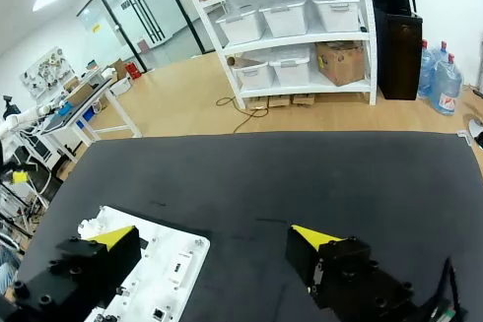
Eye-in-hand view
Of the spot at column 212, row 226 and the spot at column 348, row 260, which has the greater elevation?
It's the spot at column 348, row 260.
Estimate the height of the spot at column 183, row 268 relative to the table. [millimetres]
Its height is 28 mm.
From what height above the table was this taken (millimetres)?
The camera is at 268 mm.
